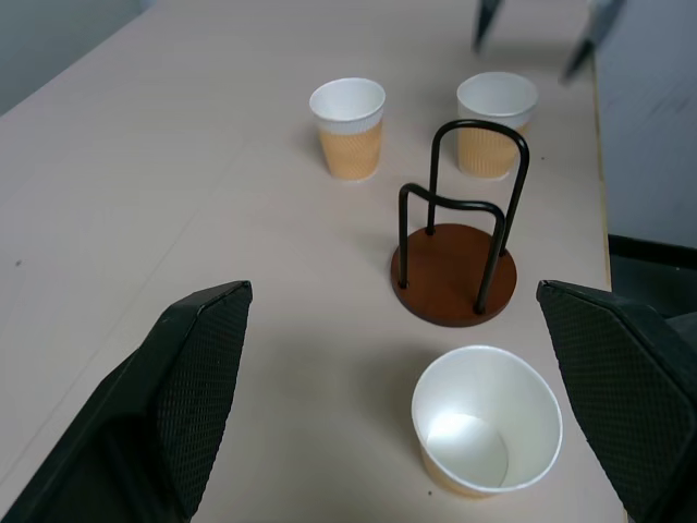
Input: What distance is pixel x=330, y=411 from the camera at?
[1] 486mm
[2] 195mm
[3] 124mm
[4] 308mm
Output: 4
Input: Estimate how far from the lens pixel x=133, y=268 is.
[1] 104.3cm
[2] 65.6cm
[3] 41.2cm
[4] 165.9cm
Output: 3
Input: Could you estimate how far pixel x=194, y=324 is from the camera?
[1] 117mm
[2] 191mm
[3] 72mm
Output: 3
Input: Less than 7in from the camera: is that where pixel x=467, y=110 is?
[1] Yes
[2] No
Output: 2
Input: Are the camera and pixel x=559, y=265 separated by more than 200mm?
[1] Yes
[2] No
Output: 1
